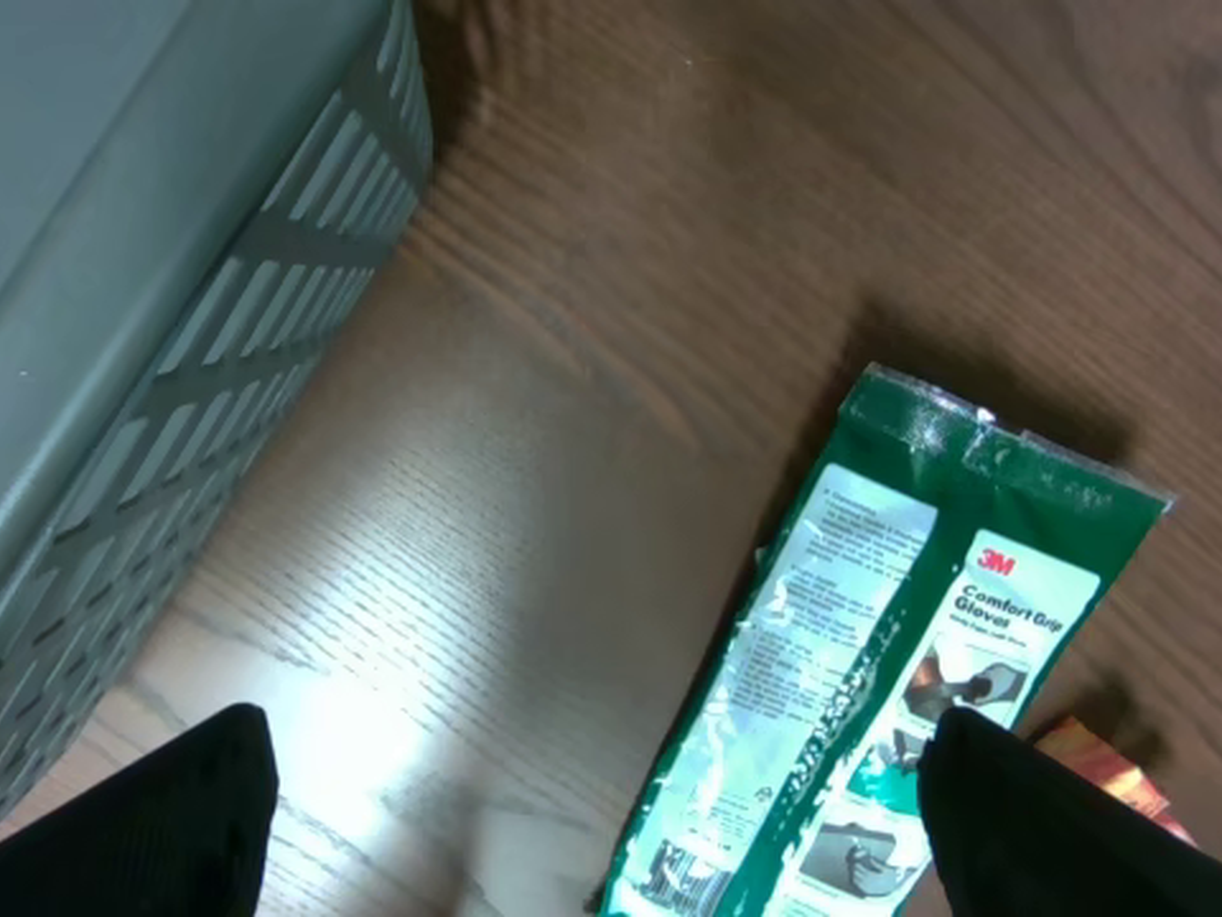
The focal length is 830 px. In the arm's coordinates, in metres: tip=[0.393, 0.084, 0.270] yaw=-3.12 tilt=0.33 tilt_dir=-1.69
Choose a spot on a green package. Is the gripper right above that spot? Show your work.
Green package: pixel (961, 536)
Going straight down, the gripper lands at: (560, 452)
Gap right in the image: about 0.166 m
Gap up in the image: about -0.029 m
Image right, in the arm's axes = (cos(yaw), sin(yaw)) = (cos(-3.12), sin(-3.12)) = (-1.000, -0.022)
Image up, in the arm's axes = (-sin(yaw), cos(yaw)) = (0.022, -1.000)
Move = gap right * image right + gap up * image up = 0.166 * (-1.000, -0.022) + (-0.029) * (0.022, -1.000) = (-0.167, 0.025) m
Target = tip + move = (0.393, 0.084) + (-0.167, 0.025) = (0.226, 0.109) m
Distance to move = sqrt((-0.167)^2 + 0.025^2) = 0.169 m
Lined up (within 0.02 m)? 0.169 >= 0.02, so no
